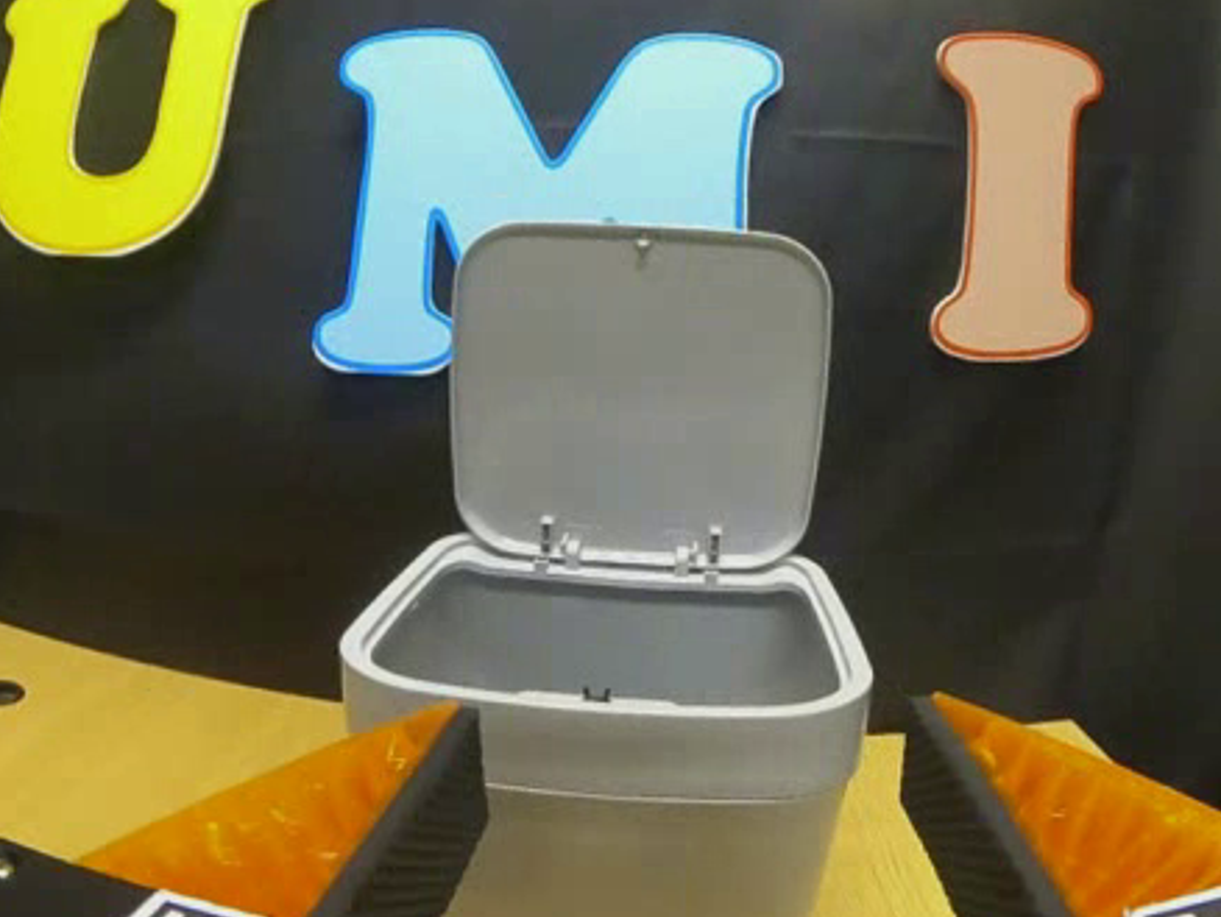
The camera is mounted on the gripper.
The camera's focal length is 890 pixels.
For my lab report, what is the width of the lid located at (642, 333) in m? About 0.189 meters.
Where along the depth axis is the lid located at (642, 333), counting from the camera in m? That's 0.431 meters.
